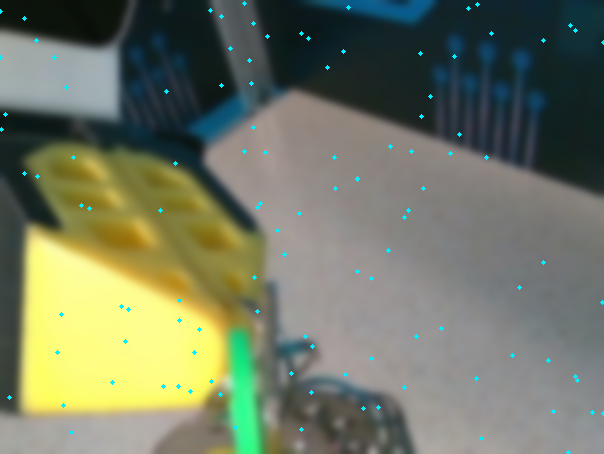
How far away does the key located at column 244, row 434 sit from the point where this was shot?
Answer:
Along the camera's viewing axis, the key located at column 244, row 434 is 0.066 m out.
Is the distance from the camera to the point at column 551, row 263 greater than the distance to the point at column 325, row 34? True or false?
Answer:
false
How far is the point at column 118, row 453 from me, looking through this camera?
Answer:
The point at column 118, row 453 has a depth from the camera of 0.503 m.
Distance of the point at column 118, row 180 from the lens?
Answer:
The depth of the point at column 118, row 180 is 0.123 m.
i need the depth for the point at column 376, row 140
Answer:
Measured from the camera, the point at column 376, row 140 is 0.758 m away.
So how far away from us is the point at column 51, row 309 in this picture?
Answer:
The distance from the camera to the point at column 51, row 309 is 0.095 m.
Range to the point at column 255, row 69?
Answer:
Seen from the camera, the point at column 255, row 69 lies at a depth of 0.900 m.
